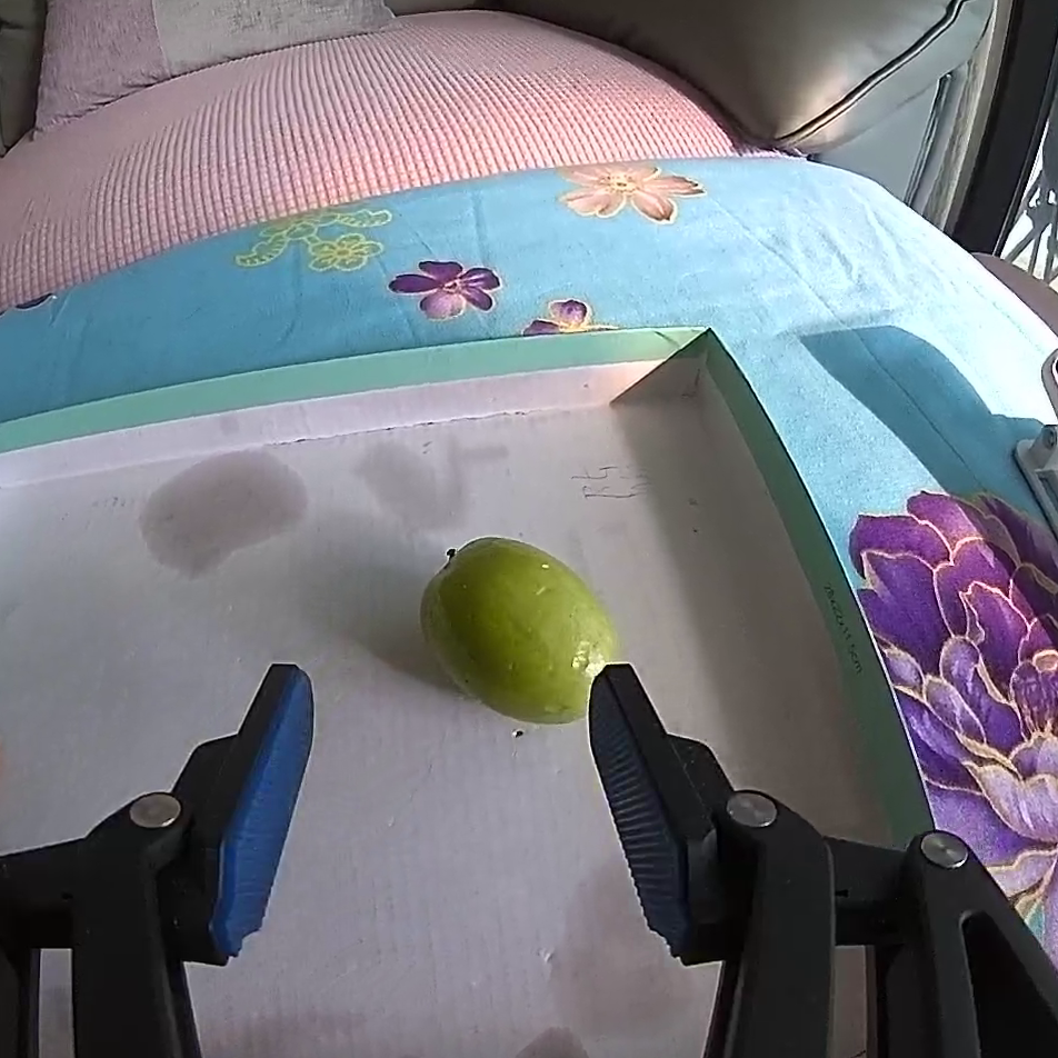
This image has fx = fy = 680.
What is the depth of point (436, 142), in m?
0.404
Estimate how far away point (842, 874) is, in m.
0.066
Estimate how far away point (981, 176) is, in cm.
65.3
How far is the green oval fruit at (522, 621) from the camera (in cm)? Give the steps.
Real size: about 3.7 cm
Opposite edges: (476, 696), (560, 562)
Size in pixels = sqrt((560 - 476)^2 + (696 - 562)^2) = 158 px
Distance from the camera = focal length * real size / size in pixels = 680 * 3.7 / 158 = 15.9 cm
